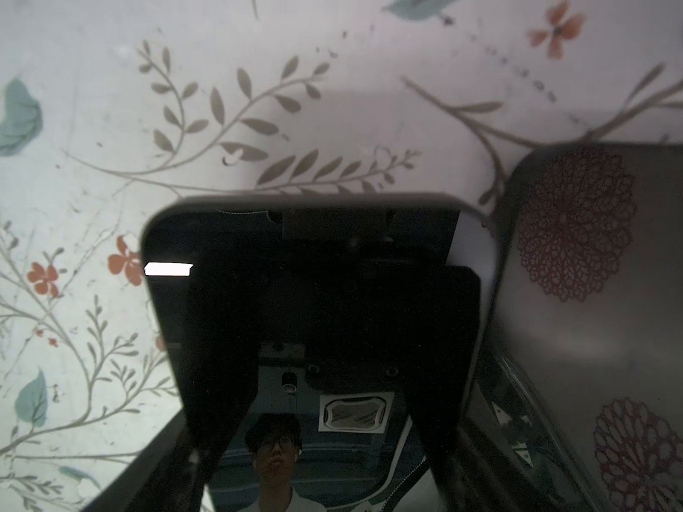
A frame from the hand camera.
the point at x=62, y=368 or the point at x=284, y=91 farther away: The point at x=62, y=368.
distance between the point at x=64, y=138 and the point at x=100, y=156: 1 centimetre.
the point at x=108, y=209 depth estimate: 9 centimetres.
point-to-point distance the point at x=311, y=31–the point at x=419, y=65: 3 centimetres.
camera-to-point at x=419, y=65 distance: 7 centimetres.
